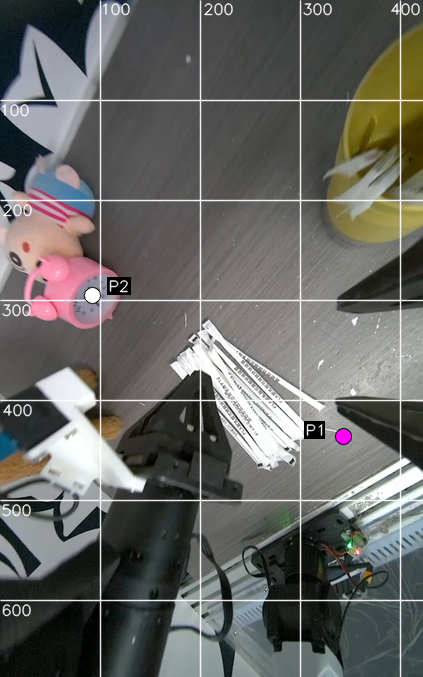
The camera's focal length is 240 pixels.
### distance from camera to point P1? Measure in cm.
Estimated at 37.3 cm.

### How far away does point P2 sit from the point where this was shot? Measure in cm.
That's 37.1 cm.

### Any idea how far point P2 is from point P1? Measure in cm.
Estimated: 42.9 cm.

